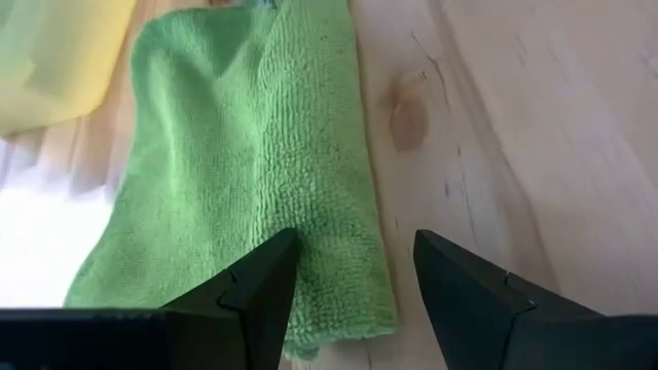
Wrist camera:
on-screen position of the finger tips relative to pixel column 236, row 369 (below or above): above
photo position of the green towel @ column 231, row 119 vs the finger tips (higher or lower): higher
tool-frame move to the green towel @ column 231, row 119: 61 mm to the left, 31 mm up, 73 mm forward
